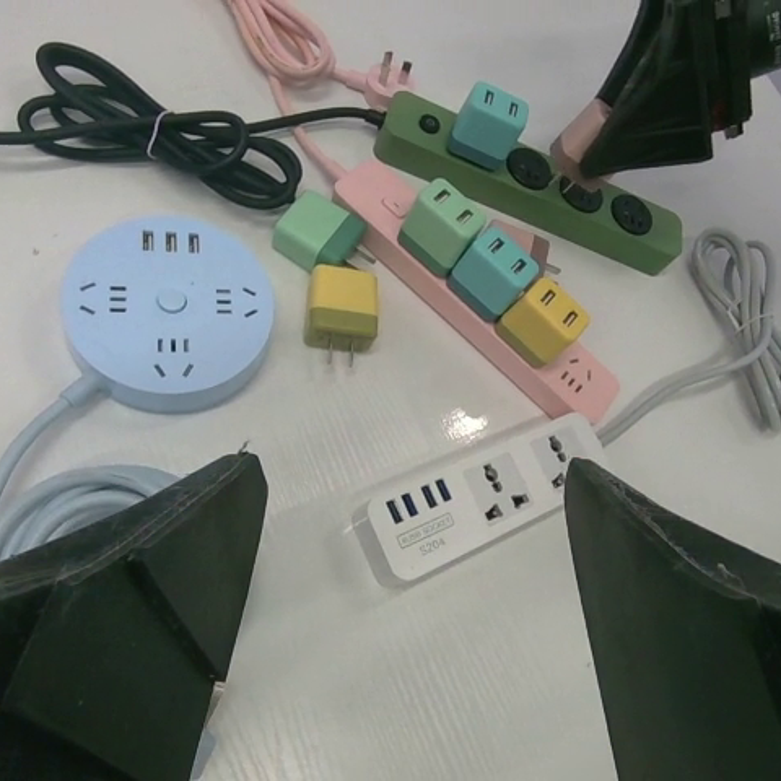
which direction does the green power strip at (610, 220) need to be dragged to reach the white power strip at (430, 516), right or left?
left
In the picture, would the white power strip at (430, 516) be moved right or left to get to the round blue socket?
left
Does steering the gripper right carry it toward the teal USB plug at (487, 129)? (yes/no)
yes
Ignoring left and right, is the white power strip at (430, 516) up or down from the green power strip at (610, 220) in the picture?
down
